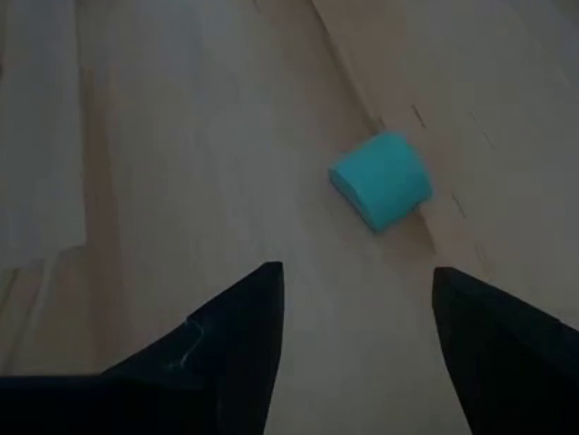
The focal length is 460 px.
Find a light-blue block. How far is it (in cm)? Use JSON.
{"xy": [380, 178], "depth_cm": 18.1}
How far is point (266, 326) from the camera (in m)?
0.08
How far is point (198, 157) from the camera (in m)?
0.22
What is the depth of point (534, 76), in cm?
21.5
